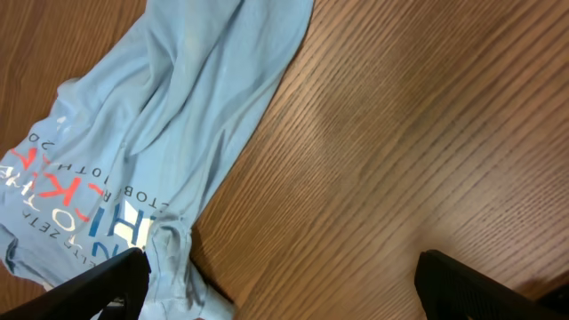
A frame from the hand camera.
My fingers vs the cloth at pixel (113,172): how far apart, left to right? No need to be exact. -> Measured left/right from the fingertips, the cloth at pixel (113,172) sits 20 centimetres to the left.
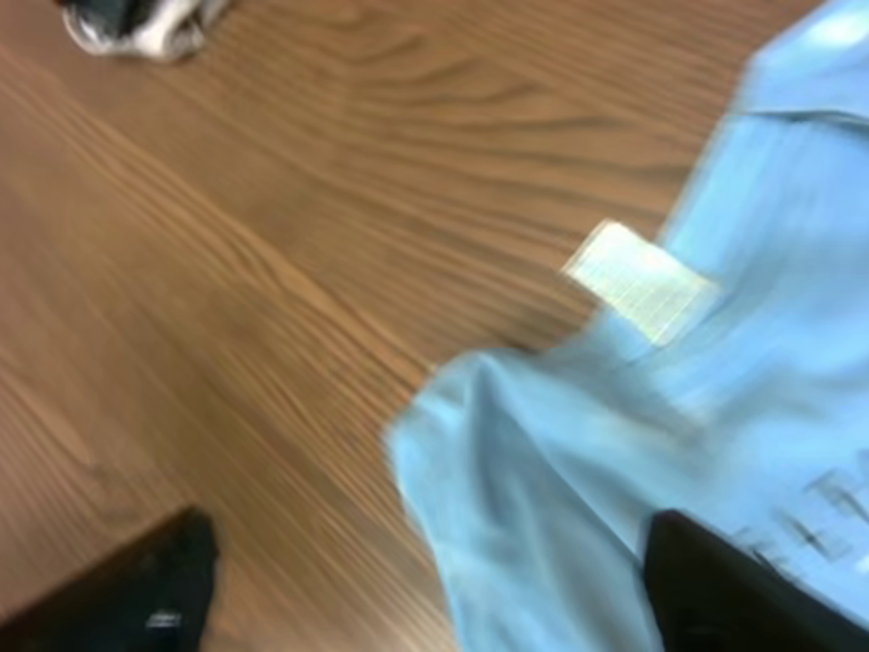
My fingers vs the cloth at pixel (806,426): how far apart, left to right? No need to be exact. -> Measured left/right from the fingertips, the cloth at pixel (806,426) sits 12 centimetres to the right.
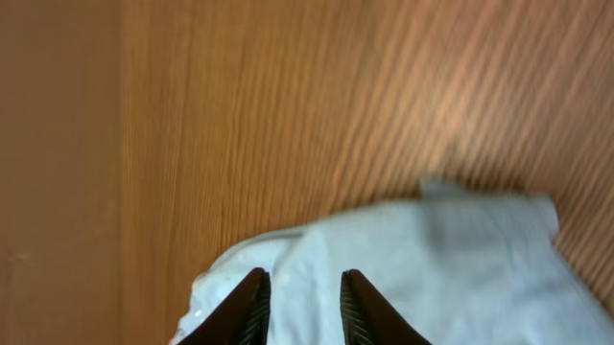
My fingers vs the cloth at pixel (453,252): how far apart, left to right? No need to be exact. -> Measured left/right from the fingertips, the cloth at pixel (453,252) sits 9 centimetres to the right.
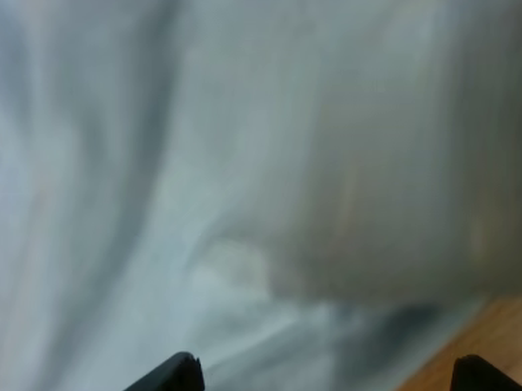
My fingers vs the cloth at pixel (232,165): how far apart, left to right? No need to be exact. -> Measured left/right from the fingertips, the cloth at pixel (232,165) sits 3 centimetres to the left.
